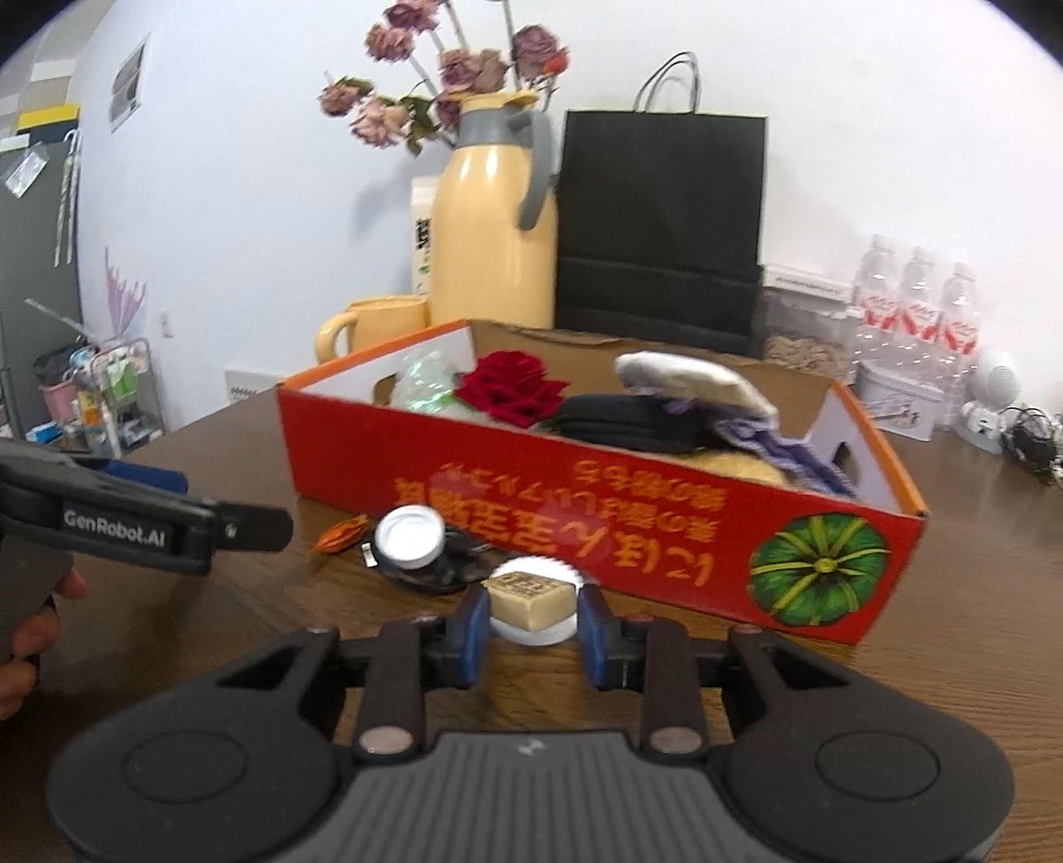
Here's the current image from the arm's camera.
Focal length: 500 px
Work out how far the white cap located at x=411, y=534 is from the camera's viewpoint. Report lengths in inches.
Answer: The white cap located at x=411, y=534 sits about 8.7 in away.
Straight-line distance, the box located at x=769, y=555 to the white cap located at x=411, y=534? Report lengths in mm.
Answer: Around 155 mm.
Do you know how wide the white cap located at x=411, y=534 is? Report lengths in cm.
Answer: 3.1 cm
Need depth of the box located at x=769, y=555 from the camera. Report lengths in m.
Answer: About 0.181 m.
